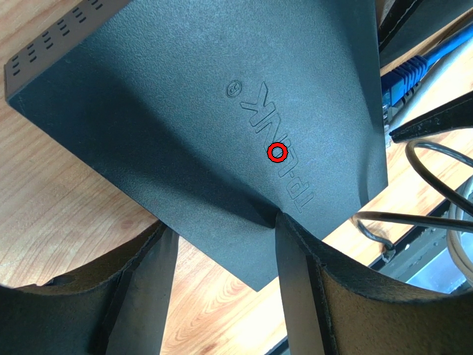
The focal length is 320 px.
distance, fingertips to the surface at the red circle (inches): 1.8
